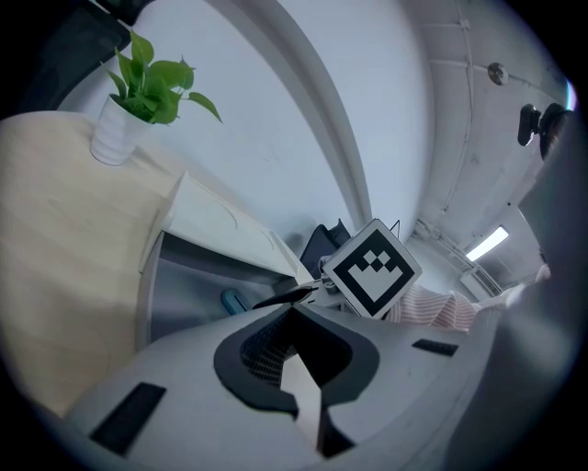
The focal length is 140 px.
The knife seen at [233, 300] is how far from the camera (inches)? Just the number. 6.5
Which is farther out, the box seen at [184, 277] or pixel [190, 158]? pixel [190, 158]
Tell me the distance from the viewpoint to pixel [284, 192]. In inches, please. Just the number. 34.9
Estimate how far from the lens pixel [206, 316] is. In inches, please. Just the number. 5.1
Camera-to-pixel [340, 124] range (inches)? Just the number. 27.2
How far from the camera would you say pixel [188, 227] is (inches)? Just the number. 4.8
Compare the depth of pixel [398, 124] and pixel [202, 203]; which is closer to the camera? pixel [202, 203]
